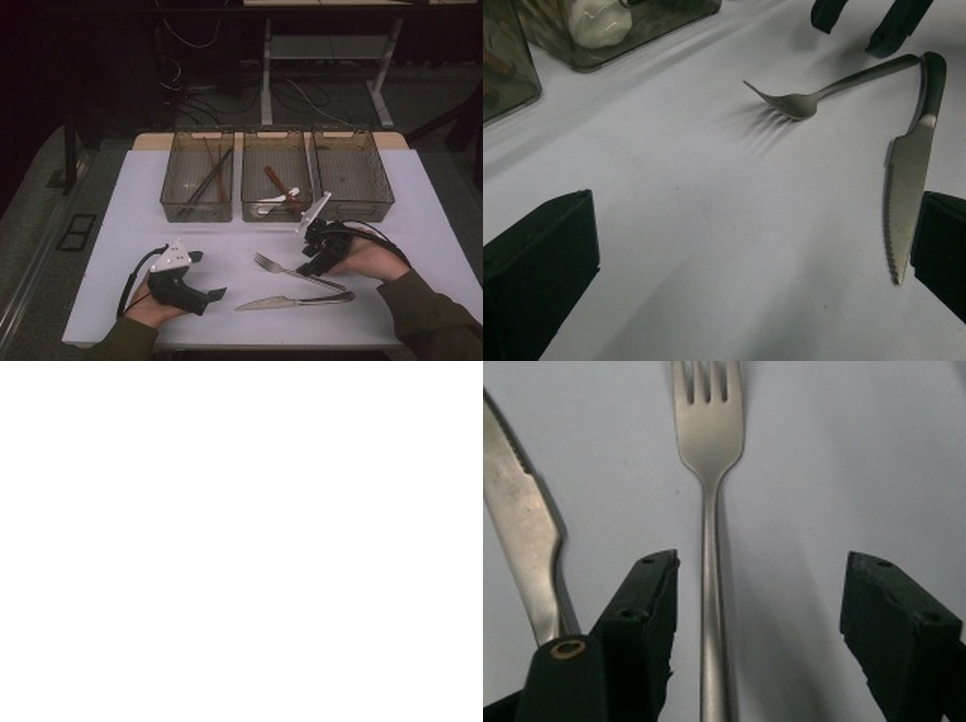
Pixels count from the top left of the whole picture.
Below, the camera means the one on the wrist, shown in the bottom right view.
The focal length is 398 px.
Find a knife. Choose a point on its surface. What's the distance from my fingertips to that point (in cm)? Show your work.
Where the fingertips would meet: at (752, 573), depth ≈ 11.2 cm
Knife: at (507, 496), depth ≈ 13.9 cm
Ahead = object depth − fingertip depth = 13.9 − 11.2 = 2.7 cm
Right of the fingertips ≈ -8.4 cm
Down from the fingertips ≈ -2.5 cm
Distance = √(ahead² + right² + down²) = √(2.7² + (-8.4)² + (-2.5)²) = 9.2 cm
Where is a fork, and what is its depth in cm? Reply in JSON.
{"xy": [710, 421], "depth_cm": 13.7}
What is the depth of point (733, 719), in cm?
12.6
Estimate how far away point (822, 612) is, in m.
0.13
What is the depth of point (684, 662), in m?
0.13
